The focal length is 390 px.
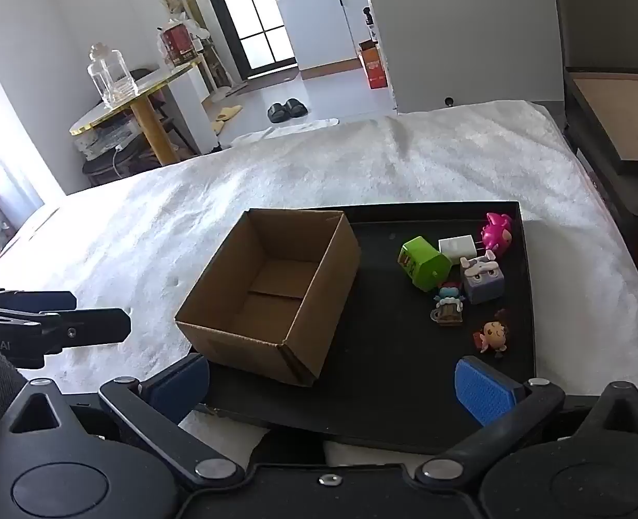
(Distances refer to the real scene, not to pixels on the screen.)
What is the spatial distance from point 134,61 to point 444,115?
5.300 ft

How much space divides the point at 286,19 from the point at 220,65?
0.874 m

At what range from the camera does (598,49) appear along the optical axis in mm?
598

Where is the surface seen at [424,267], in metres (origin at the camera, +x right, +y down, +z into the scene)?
(0.116, 0.008, 0.414)

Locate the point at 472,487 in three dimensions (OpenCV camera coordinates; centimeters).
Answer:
(2.5, 3.7, 5.1)

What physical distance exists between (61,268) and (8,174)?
4.970 ft

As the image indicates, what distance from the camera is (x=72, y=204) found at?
43.19 inches

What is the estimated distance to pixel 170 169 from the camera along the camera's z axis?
99.4cm

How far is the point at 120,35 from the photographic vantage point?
1499mm

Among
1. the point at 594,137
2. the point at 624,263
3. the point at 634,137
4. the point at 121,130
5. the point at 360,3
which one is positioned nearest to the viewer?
the point at 624,263

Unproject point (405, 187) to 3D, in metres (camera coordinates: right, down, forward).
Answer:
(0.141, -0.117, 0.612)

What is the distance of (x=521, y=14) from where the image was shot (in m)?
1.184

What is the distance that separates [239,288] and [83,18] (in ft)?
6.307

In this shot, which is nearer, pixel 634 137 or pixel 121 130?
pixel 634 137

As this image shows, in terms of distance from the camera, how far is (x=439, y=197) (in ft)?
1.864

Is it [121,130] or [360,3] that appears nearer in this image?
[121,130]

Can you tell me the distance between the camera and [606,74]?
0.599 m

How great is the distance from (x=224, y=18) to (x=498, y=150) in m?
3.065

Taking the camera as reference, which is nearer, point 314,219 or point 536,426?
point 536,426

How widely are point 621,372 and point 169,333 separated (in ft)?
1.828

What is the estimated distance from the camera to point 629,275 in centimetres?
34.2

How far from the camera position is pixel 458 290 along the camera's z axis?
1.316ft

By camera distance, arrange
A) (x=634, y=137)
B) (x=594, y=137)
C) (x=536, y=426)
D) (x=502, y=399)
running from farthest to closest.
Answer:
1. (x=594, y=137)
2. (x=634, y=137)
3. (x=502, y=399)
4. (x=536, y=426)
